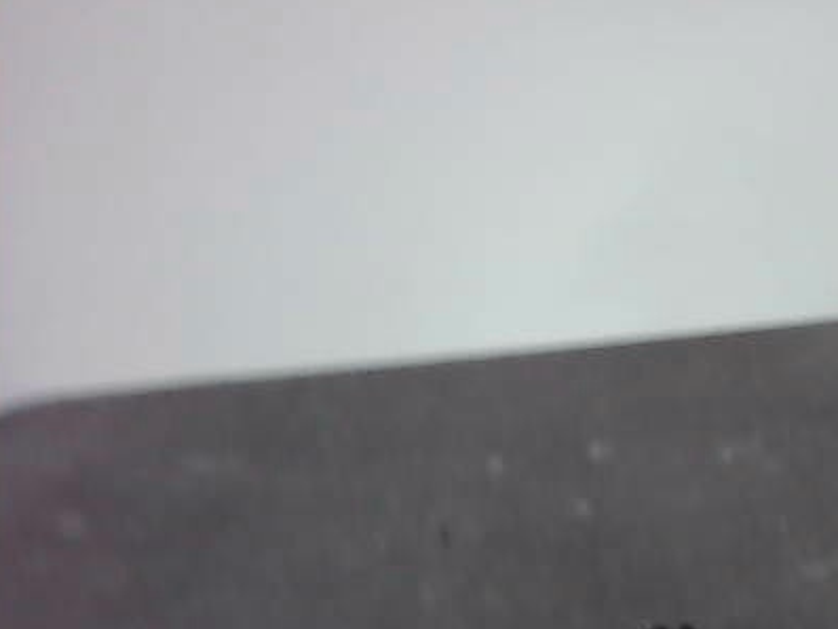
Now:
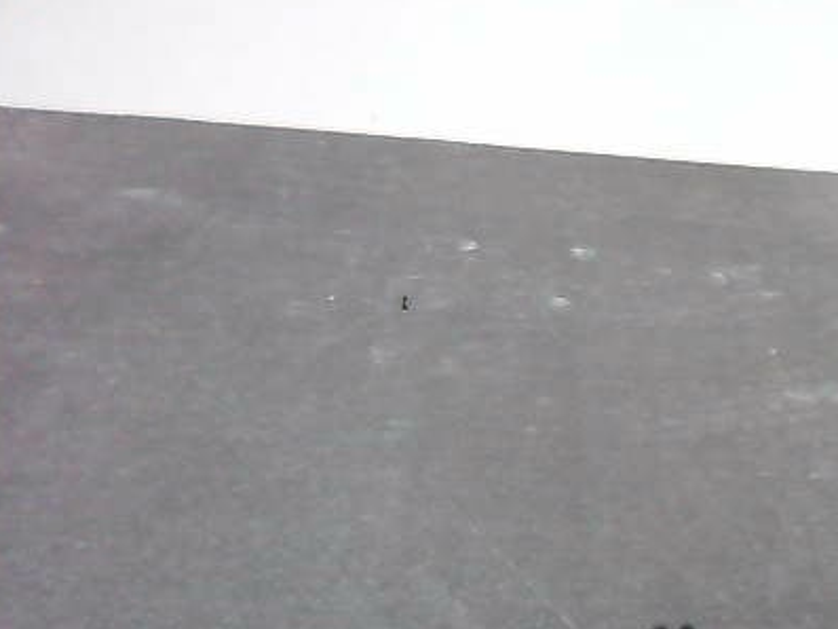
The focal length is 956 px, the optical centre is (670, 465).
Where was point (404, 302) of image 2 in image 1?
[444, 535]
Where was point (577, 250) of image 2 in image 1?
[594, 451]
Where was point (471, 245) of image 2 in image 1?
[498, 465]
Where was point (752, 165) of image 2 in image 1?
[746, 328]
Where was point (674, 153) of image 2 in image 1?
[672, 330]
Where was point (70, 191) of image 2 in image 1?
[141, 473]
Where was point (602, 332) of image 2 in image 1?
[624, 534]
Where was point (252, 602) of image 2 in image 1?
out of view
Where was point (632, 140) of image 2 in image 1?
[632, 326]
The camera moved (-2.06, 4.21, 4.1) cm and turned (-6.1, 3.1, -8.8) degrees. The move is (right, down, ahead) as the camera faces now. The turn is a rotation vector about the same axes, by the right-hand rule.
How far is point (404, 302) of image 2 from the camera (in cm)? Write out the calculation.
Match in image 1: (444, 535)
Lens distortion: small
With the camera's turn undone = (444, 535) rotated by (6.1, -3.1, 8.8) degrees = (388, 394)
Disparity in y = 394 − 302 = 92 px
Pixels from centre = 394 − 465 = -71 px
Depth = (focal length × move down − pixels from centre × move ahead) ÷ disparity = (956 × 4.21 − (-71) × 4.1) ÷ 92 = (4024.76 − (-291.1)) ÷ 92 = 4315.86 ÷ 92 = 46.9 cm
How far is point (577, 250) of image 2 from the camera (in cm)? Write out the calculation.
Match in image 1: (594, 451)
Lens distortion: small
With the camera's turn undone = (594, 451) rotated by (6.1, -3.1, 8.8) degrees = (552, 333)
Disparity in y = 333 − 250 = 83 px
Pixels from centre = 333 − 465 = -132 px
Depth = (focal length × move down − pixels from centre × move ahead) ÷ disparity = (956 × 4.21 − (-132) × 4.1) ÷ 83 = (4024.76 − (-541.2)) ÷ 83 = 4565.96 ÷ 83 = 55.0 cm
